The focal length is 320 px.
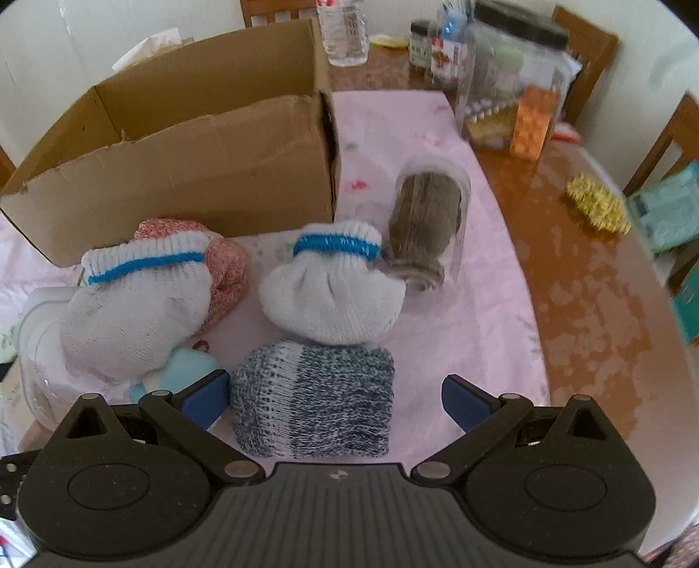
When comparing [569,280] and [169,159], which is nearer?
[169,159]

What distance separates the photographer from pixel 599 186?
0.234 metres

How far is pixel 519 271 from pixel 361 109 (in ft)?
0.796

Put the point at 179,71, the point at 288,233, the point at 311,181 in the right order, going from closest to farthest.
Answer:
the point at 311,181 < the point at 288,233 < the point at 179,71

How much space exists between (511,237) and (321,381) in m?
0.182

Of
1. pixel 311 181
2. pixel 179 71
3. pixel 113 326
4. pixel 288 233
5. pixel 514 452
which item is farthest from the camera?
pixel 179 71

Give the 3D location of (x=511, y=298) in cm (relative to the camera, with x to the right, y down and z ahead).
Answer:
(11.4, -0.1, 19.3)

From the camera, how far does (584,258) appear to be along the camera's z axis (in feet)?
0.682

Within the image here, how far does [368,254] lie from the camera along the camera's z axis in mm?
161

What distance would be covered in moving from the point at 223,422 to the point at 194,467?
121 mm

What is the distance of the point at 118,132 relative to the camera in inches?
12.58

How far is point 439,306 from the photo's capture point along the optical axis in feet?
0.639

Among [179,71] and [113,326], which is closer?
[113,326]

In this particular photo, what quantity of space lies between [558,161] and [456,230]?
0.210 meters

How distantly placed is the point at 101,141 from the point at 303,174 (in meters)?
0.321

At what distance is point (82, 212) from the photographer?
0.588 ft

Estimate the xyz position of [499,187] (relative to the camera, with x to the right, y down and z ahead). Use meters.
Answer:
(0.141, -0.098, 0.248)

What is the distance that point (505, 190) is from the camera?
0.804 feet

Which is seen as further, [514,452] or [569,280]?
[569,280]

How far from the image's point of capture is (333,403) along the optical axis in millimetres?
134

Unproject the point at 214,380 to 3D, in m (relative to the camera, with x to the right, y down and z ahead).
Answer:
(-0.050, 0.033, 0.122)

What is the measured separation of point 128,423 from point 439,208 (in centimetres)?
18.7

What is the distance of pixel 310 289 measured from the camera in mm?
160
